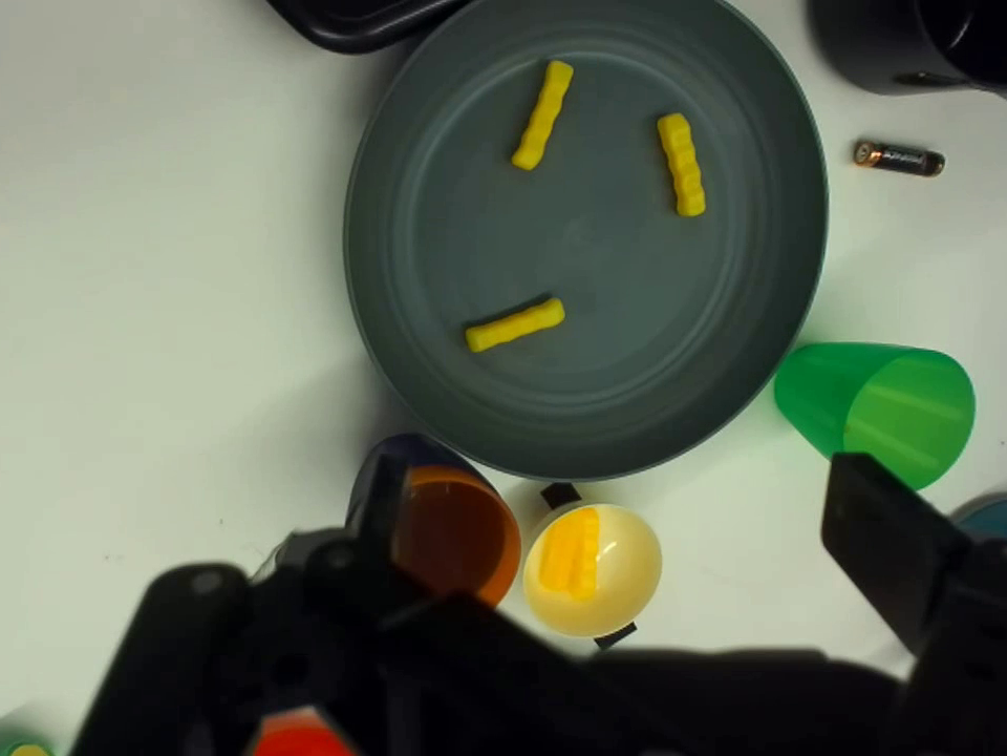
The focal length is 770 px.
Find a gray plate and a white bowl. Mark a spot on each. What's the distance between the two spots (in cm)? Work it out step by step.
Gray plate: pixel (599, 242), depth ≈ 41.3 cm
White bowl: pixel (630, 562), depth ≈ 45.1 cm
Offset in the image plane ≈ 18.2 cm
Depth offset = 45.1 - 41.3 = 3.8 cm
Straight-line distance = sqrt(offset in the image plane^2 + depth offset^2) = sqrt(18.2^2 + 3.8^2) = 18.6 cm
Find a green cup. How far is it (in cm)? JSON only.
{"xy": [907, 415], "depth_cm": 42.9}
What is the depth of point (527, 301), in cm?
41.3
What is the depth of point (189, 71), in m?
0.355
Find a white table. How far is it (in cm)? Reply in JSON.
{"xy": [137, 368], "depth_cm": 38.4}
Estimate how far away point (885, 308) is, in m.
0.466
